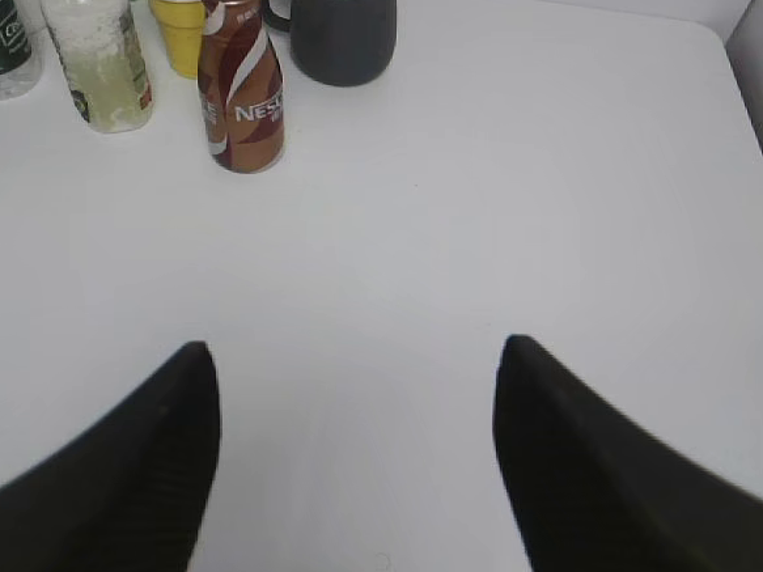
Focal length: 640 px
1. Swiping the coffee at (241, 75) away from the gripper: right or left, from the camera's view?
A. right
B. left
B
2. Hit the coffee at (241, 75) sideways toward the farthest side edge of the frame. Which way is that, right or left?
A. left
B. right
B
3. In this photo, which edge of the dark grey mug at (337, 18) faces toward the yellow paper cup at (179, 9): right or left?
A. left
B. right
A
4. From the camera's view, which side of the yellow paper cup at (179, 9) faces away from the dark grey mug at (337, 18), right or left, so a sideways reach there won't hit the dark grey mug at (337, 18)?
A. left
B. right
A
